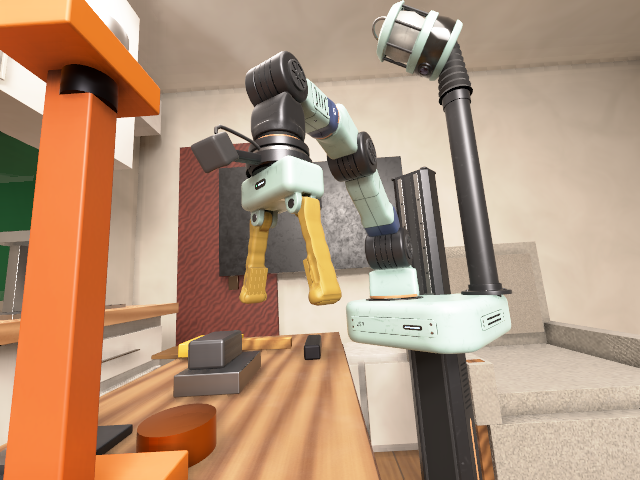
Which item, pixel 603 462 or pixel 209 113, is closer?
pixel 603 462

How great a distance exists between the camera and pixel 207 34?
6.317 feet

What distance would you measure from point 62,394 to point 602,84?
3.681 meters

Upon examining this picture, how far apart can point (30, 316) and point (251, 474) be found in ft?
0.658

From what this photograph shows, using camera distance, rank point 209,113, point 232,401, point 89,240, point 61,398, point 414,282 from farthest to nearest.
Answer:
point 209,113 → point 414,282 → point 232,401 → point 89,240 → point 61,398

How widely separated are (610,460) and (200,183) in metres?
2.545

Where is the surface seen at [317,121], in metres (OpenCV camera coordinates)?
(-0.003, -0.151, 0.356)

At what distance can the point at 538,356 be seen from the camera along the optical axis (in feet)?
4.294

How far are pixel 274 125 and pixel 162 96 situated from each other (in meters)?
2.814

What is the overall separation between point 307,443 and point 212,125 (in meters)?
2.604

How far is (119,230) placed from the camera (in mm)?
2084

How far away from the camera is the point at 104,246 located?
199mm

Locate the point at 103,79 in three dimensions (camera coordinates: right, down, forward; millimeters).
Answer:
(-158, -117, 204)

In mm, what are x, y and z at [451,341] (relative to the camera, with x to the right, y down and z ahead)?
(199, 154, 421)

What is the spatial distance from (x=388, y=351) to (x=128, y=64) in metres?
1.783

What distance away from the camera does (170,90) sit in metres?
2.431

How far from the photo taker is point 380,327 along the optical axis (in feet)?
1.632

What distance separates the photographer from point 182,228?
215.7 centimetres

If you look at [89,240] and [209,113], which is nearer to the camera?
[89,240]

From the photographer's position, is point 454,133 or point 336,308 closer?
point 454,133

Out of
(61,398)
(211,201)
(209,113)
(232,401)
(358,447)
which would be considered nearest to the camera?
(61,398)

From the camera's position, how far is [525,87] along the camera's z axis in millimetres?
2394

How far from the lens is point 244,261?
2025 millimetres
